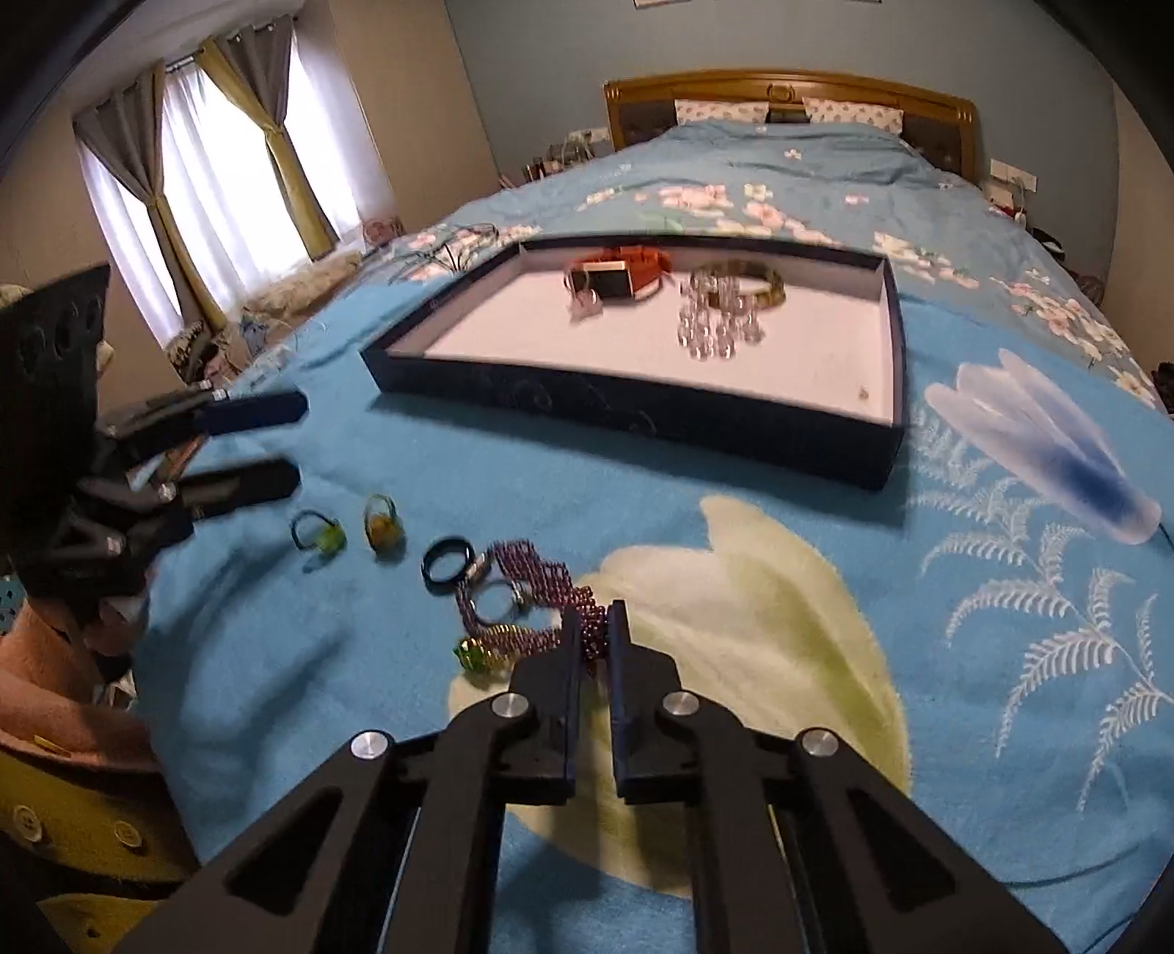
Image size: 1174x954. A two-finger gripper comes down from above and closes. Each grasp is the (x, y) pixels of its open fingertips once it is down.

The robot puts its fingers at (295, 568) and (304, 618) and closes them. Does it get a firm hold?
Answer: No

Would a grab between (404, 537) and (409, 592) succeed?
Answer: No

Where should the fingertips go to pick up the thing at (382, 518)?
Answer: [[377, 498], [403, 571]]

